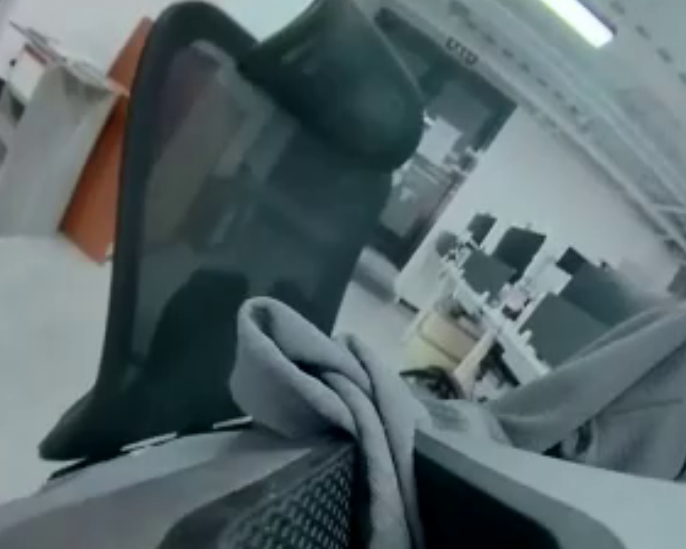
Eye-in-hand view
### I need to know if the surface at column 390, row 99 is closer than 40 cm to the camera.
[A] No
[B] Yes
[A]

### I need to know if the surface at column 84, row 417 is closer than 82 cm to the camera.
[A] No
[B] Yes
[B]

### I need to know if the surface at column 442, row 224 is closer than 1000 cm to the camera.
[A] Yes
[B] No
[A]

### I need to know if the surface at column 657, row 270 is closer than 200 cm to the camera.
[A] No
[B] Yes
[A]

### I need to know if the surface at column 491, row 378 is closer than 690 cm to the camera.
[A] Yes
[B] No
[A]

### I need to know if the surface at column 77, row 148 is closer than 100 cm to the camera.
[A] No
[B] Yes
[A]

